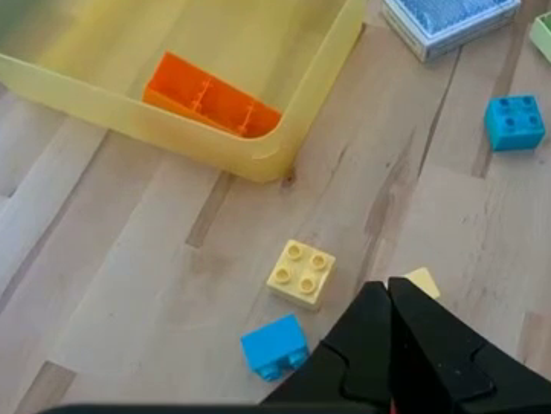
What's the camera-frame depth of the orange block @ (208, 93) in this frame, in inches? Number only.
12.4
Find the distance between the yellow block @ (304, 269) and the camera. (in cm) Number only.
29.5
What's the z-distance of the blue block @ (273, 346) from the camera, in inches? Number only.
10.4
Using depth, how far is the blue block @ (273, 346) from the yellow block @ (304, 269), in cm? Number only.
5.0
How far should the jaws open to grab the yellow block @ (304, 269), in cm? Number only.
3.1
